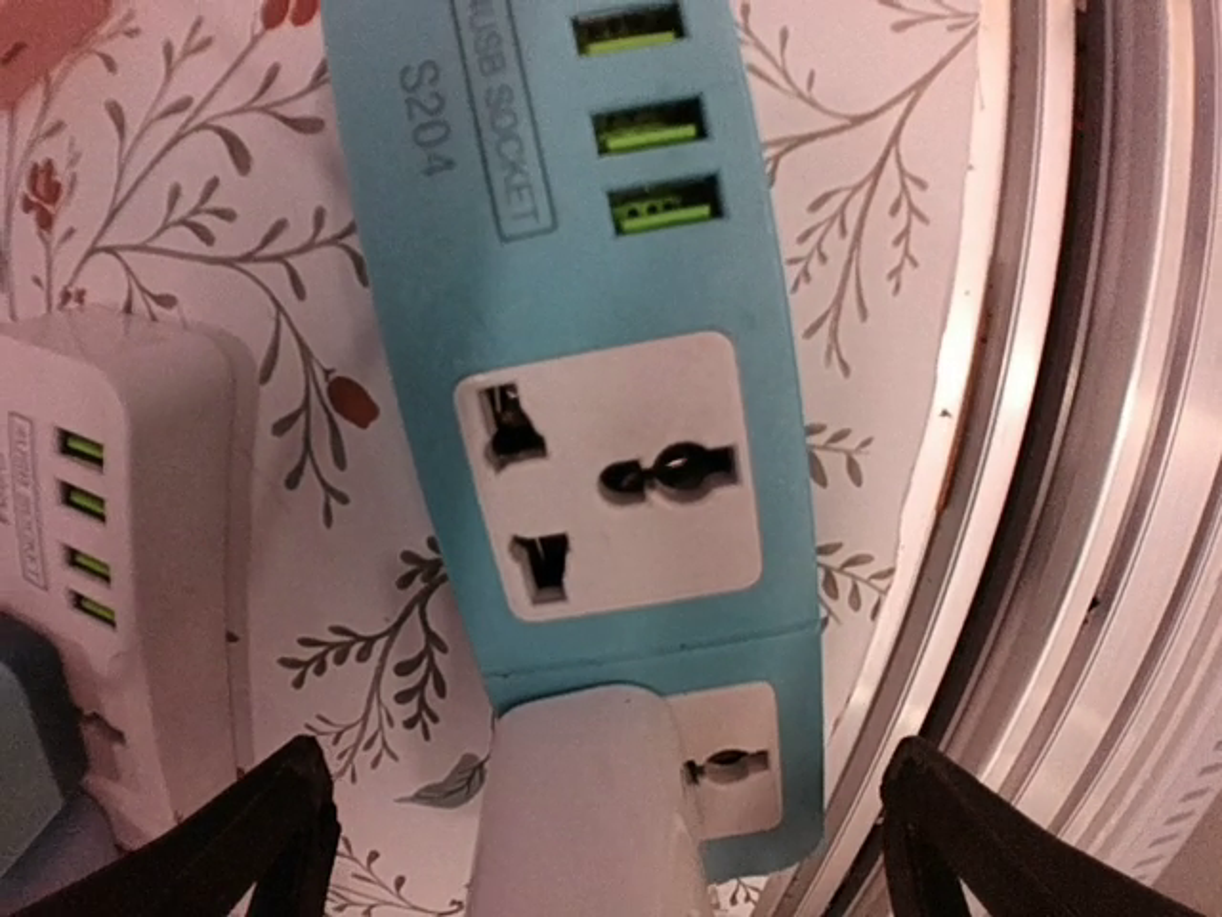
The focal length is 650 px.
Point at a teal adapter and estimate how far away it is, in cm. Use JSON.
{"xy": [554, 153], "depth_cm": 6.8}
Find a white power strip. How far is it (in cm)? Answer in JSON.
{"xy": [125, 409], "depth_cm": 7.9}
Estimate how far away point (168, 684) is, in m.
0.10
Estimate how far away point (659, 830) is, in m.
0.07
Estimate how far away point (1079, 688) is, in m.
0.12
